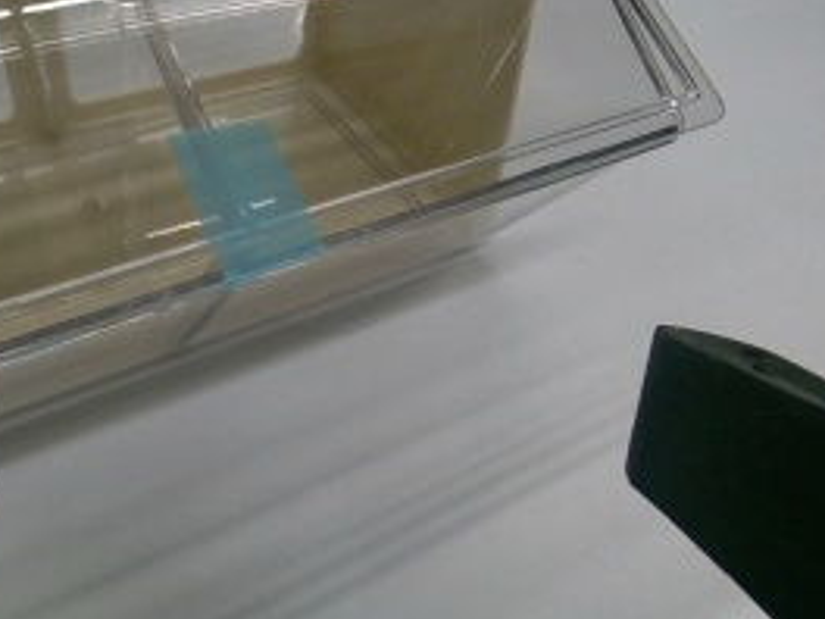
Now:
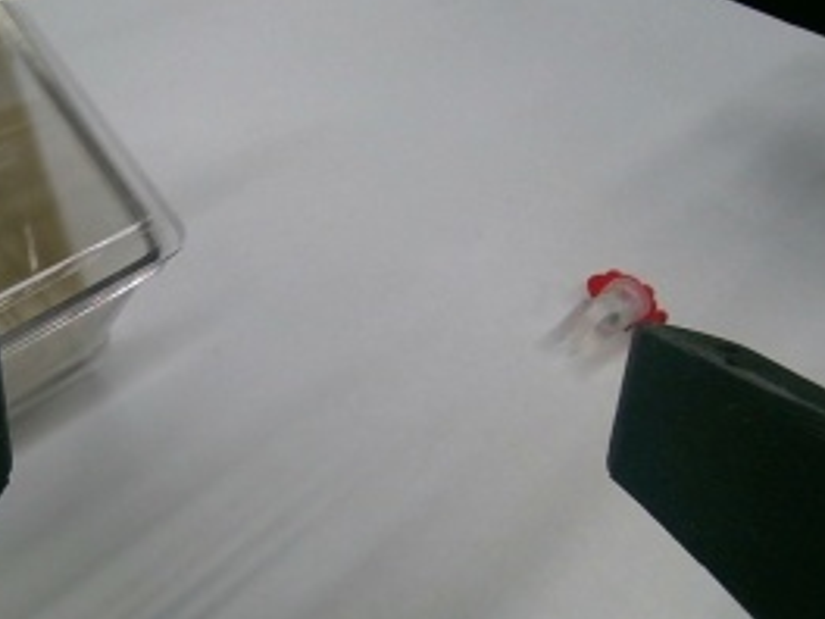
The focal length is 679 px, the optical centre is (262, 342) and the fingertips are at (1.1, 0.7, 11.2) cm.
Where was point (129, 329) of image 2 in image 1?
[532, 222]
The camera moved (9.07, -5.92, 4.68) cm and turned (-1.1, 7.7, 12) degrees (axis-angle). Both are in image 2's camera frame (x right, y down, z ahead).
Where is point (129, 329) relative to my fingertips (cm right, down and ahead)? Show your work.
In image 1: (532, 222)
Lens distortion: small
Without the rotation = (532, 222) rotated by (1.1, -7.7, -12) degrees = (402, 171)
Shift in x = 402 - 129 = 273 px
Pixels from centre = 402 - 262 = 140 px
Depth = (focal length * move right - pixels from centre * move ahead) / shift = (679 * 9.07 - 140 * 4.68) / 273 = (6158.53 - 655.2) / 273 = 5503.33 / 273 = 20.2 cm
Right of the camera = (x - centre x) * depth / focal length = (129 - 262) * 20.2 / 679 = -4.0 cm
Down from the camera = (y - centre y) * depth / focal length = (329 - 342) * 20.2 / 679 = -0.4 cm
Offset = (right, down, depth) - fingertips = (-4.0, -0.4, 20.2) - (1.1, 0.7, 11.2) = (-5.1, -1.1, 9.0) cm
Between the fingers? no
